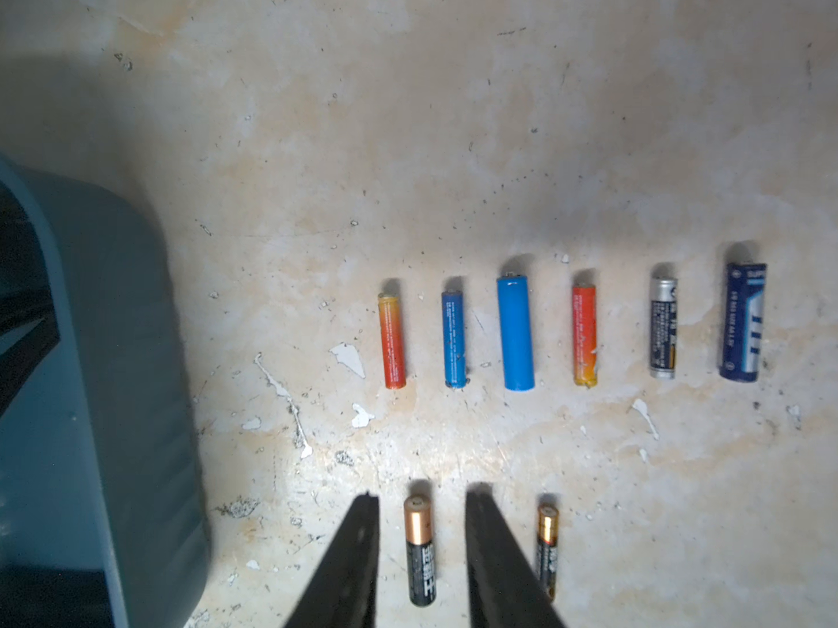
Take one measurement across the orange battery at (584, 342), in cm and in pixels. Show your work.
Actual size ≈ 4.2 cm
Edges: (583, 285), (586, 386)
Size in the image = √((586 - 583)² + (386 - 285)²) = 101 px
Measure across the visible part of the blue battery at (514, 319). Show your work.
Actual size ≈ 4.9 cm
Edges: (512, 276), (519, 390)
Size in the image = √((519 - 512)² + (390 - 276)²) = 114 px
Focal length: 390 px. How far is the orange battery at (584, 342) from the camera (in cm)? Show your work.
Depth = focal length · actual size / size in the image = 390 · 4.2 / 101 = 16.2 cm
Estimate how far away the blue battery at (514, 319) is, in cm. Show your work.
Depth = focal length · actual size / size in the image = 390 · 4.9 / 114 = 16.8 cm
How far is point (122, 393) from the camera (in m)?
0.152
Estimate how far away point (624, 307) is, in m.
0.179
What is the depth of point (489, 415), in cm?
19.2
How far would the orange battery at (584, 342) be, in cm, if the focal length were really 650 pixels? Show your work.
Depth = focal length · actual size / size in the image = 650 · 4.2 / 101 = 27.0 cm
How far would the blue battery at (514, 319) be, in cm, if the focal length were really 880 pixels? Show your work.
Depth = focal length · actual size / size in the image = 880 · 4.9 / 114 = 37.8 cm
